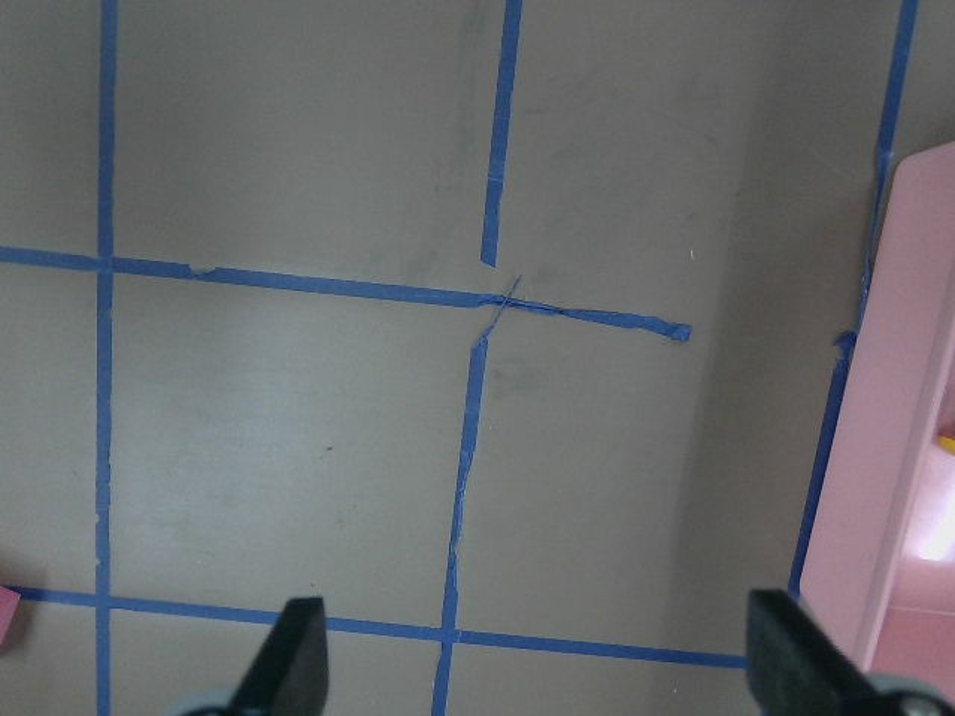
To be level with the pink bin at (881, 560), the gripper must still advance 8 inches.
The lateral correction needed for the pink bin at (881, 560) is to the right.
